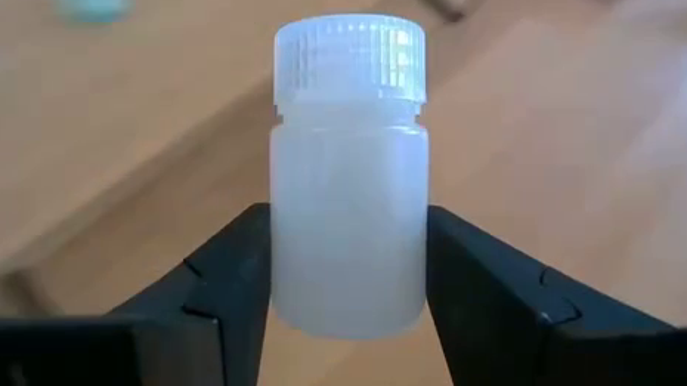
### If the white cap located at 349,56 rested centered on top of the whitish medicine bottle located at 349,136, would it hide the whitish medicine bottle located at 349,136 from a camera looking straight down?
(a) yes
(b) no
b

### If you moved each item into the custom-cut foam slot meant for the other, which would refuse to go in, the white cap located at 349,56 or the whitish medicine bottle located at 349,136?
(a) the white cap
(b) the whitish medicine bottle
b

